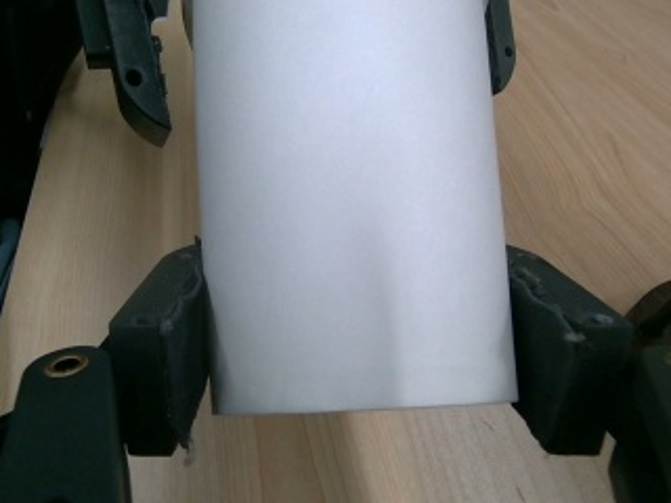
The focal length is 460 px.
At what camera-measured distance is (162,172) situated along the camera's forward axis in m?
0.273

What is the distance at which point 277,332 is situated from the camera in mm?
73

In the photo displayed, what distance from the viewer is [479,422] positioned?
0.599 feet

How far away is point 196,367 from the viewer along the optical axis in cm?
7.7

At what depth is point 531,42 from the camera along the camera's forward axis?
13.86 inches

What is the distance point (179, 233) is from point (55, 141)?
132 millimetres

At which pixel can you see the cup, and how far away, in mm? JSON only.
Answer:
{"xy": [349, 210], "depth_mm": 73}

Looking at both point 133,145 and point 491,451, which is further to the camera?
point 133,145

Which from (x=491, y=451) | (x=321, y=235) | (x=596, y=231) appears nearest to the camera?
(x=321, y=235)

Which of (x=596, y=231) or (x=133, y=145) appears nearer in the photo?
(x=596, y=231)

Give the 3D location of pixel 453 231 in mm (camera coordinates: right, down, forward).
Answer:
(19, -3, 76)

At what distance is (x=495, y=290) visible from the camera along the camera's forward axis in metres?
0.079

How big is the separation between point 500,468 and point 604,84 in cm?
27.1

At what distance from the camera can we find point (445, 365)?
2.88 inches

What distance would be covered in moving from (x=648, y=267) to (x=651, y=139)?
10.1 centimetres

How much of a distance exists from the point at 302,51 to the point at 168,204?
0.667 feet

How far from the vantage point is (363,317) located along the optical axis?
72 mm

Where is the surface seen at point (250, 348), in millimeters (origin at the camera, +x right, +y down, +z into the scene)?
(-14, 16, 75)
